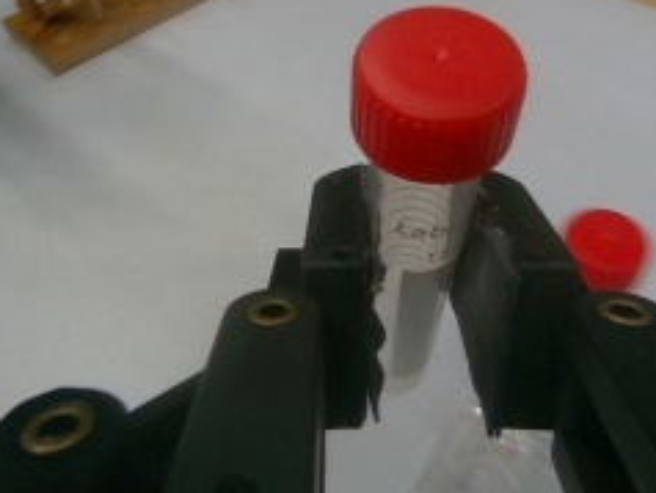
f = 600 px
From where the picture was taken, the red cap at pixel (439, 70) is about 6 cm away.
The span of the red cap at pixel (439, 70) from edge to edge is 2 cm.
